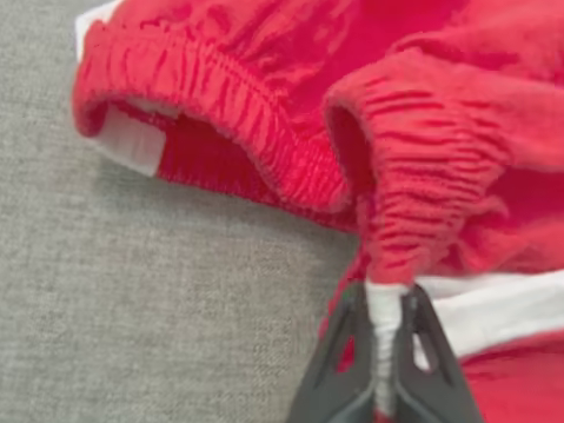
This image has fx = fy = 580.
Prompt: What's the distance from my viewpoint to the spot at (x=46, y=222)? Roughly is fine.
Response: 153 mm

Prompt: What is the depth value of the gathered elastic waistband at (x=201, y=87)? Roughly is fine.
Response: 139 mm

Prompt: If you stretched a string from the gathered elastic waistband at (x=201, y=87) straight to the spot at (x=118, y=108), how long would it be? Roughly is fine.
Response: 27 mm

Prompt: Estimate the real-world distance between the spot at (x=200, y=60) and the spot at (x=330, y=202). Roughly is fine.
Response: 46 mm

